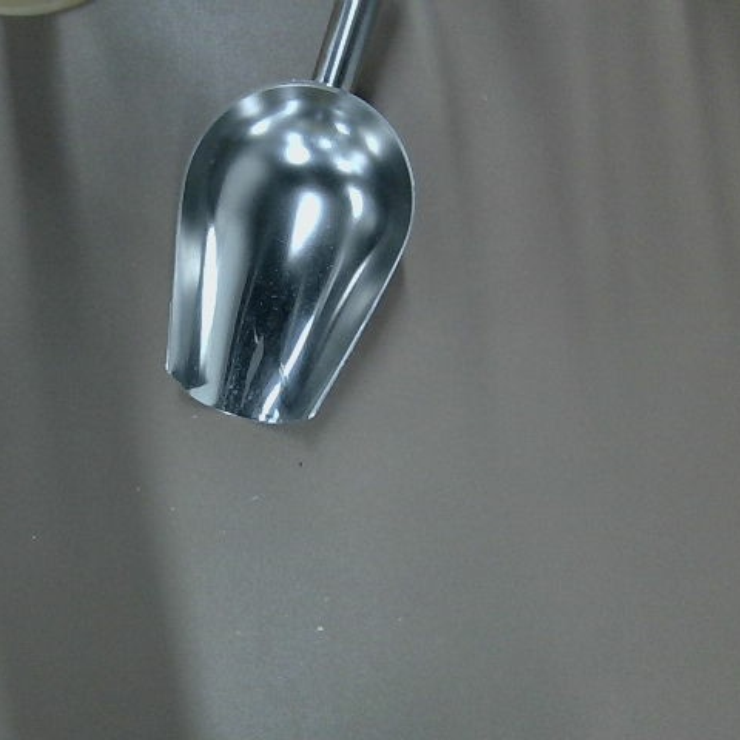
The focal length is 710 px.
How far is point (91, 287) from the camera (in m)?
0.334
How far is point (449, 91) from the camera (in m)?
0.334
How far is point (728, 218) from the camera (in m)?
0.337
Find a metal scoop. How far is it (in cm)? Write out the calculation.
Location: (298, 191)
Opposite edges: (184, 186), (408, 228)
Size in the image = √((408 - 184)² + (228 - 186)²) = 228 px
True size ≈ 9.5 cm
Depth = focal length · true size / size in the image = 710 · 9.5 / 228 = 29.6 cm
